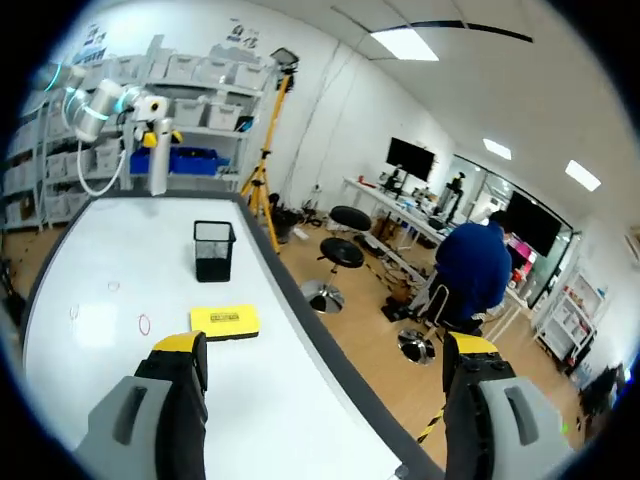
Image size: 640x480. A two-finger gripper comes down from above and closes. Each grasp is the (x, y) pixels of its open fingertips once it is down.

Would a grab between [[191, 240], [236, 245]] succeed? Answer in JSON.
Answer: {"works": true}

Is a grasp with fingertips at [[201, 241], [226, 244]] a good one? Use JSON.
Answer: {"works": false, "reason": "too_narrow"}

